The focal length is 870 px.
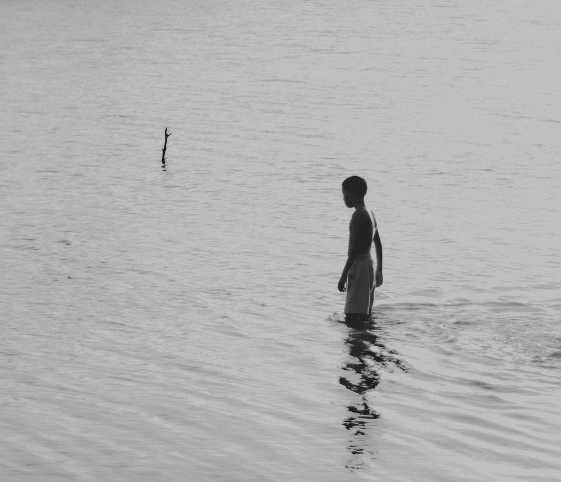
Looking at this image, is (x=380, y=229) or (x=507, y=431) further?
(x=380, y=229)

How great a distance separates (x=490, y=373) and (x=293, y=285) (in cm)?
558

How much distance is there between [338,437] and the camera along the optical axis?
814 cm

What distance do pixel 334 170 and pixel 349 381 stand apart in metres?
21.3

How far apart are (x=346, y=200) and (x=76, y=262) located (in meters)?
8.36

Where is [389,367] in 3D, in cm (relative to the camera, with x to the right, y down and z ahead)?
(127, 147, 1012)

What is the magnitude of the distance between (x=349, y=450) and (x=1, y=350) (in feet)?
17.5

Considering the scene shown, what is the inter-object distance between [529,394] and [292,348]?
126 inches

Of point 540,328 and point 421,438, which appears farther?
point 540,328

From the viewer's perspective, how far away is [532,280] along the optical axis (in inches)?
594

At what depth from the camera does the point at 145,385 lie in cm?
976

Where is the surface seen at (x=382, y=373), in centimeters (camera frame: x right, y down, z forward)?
(116, 151, 987)

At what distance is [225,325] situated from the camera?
12.5 m

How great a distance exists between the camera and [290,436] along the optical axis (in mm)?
8227

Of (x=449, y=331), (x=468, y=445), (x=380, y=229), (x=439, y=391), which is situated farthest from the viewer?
(x=380, y=229)

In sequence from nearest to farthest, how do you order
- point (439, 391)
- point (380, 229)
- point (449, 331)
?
point (439, 391), point (449, 331), point (380, 229)

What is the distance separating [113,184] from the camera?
89.3 ft

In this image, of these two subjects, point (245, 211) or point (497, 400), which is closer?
point (497, 400)

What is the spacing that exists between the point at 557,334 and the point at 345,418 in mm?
4071

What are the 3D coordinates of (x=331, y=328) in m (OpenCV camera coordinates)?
(0.71, 1.21, 12.04)

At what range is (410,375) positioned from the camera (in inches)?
388

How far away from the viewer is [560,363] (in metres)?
10.1

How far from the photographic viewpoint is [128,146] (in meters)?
35.3
